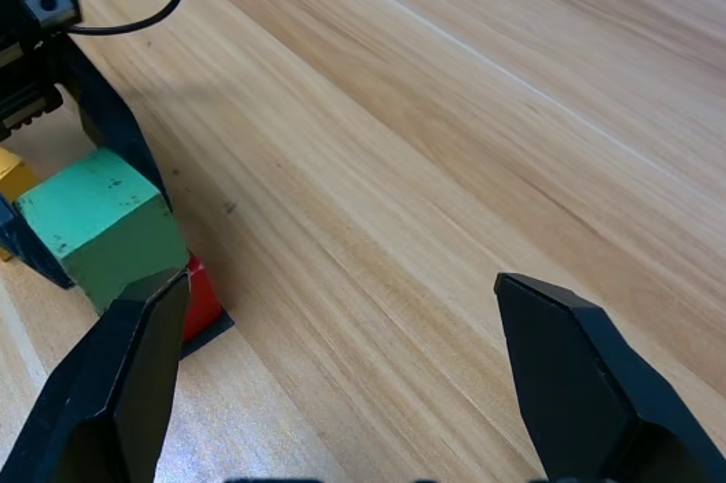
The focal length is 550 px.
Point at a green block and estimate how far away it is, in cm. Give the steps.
Pixel: (102, 218)
Edge pixels: (57, 259), (161, 195)
Apparent span = √((161 − 57)² + (259 − 195)²) = 122 px
Real span ≈ 3.9 cm
Depth = focal length × real span / apparent span = 550 × 3.9 / 122 = 17.6 cm
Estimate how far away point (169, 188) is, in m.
0.295
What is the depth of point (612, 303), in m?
0.233
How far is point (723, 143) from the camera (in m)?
0.279
